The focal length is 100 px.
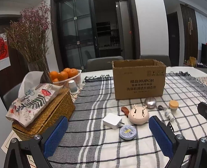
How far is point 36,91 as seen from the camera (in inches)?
10.68

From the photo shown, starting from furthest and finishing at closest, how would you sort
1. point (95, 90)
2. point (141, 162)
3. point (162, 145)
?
point (95, 90) > point (141, 162) > point (162, 145)

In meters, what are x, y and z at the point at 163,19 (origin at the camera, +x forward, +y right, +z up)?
(1.241, 1.059, 1.206)

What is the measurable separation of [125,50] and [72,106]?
1.678 meters

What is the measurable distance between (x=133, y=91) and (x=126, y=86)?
1.64 inches

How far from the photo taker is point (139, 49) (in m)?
1.547

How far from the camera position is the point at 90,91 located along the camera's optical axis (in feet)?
1.805

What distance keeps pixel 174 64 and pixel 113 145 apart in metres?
3.628

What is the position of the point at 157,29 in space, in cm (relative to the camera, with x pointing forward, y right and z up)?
(134.7, 93.1, 99.1)

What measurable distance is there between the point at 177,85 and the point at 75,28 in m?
1.800

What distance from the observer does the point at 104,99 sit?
1.489ft

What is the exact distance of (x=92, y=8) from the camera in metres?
1.385

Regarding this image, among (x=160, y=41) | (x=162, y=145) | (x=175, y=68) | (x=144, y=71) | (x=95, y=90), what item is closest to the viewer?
(x=162, y=145)

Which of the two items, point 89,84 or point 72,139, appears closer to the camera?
point 72,139

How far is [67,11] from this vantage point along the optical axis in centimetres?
141.8

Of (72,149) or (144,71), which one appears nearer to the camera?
(72,149)

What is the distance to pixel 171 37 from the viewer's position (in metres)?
2.589

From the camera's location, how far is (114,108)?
389 millimetres

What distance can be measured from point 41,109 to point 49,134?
0.226 metres

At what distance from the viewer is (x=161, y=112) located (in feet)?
1.029

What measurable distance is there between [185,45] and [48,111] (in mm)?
3293

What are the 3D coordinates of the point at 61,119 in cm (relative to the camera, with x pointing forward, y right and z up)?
(10.1, -4.9, -4.0)

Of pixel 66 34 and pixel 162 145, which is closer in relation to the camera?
pixel 162 145
